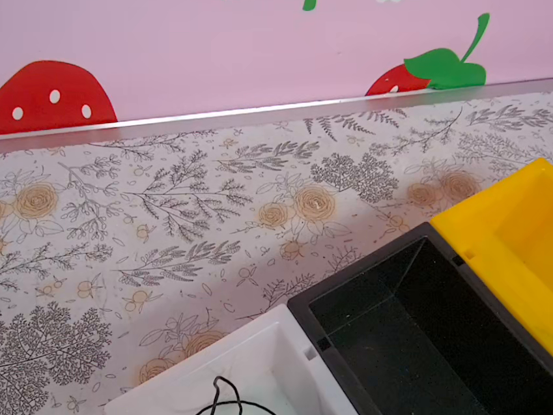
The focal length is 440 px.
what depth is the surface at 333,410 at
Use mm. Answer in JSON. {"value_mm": 236}
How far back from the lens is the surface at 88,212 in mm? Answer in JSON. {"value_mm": 398}
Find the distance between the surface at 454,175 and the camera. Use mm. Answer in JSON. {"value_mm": 456}
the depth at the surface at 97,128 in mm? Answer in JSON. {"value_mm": 482}
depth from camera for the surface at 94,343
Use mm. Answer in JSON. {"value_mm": 324}
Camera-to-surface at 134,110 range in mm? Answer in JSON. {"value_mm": 492}
